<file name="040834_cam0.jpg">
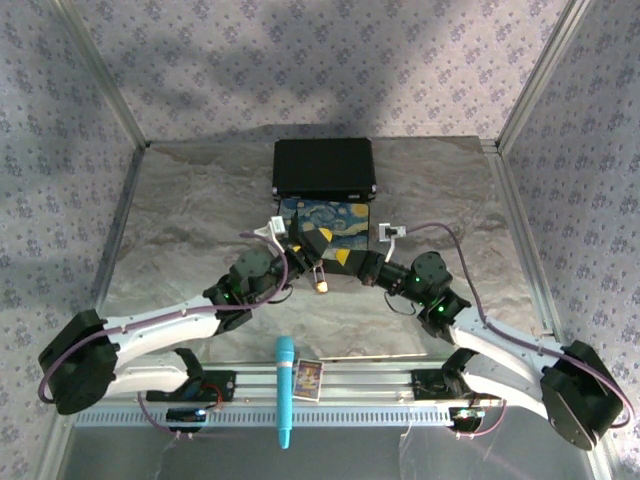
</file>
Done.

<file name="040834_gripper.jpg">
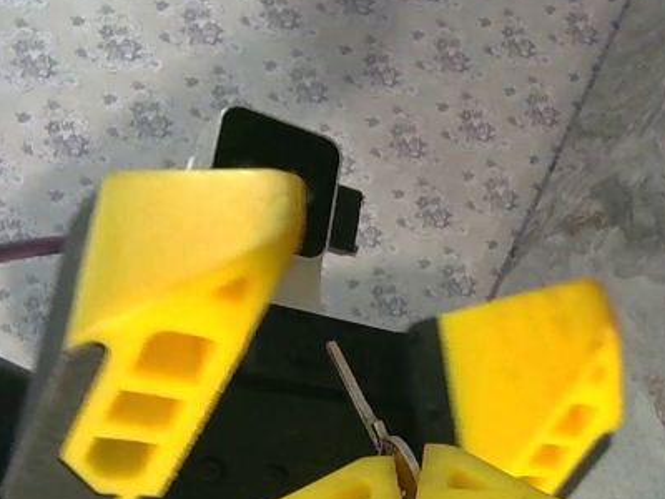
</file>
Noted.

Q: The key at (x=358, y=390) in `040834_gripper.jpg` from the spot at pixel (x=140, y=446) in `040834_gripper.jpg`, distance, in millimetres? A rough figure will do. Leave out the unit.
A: 77
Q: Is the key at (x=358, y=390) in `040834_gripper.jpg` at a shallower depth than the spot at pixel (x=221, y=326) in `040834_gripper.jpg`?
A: no
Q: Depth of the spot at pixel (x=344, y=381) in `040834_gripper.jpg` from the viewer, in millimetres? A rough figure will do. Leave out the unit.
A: 184
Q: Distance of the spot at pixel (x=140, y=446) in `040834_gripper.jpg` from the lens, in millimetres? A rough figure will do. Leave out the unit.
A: 119
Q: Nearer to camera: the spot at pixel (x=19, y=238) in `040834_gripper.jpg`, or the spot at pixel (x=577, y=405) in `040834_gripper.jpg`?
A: spot at pixel (x=577, y=405) in `040834_gripper.jpg`
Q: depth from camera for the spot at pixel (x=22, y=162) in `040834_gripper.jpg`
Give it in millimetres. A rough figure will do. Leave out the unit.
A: 702
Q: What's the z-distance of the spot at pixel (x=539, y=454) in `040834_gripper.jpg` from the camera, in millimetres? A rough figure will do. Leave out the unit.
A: 148
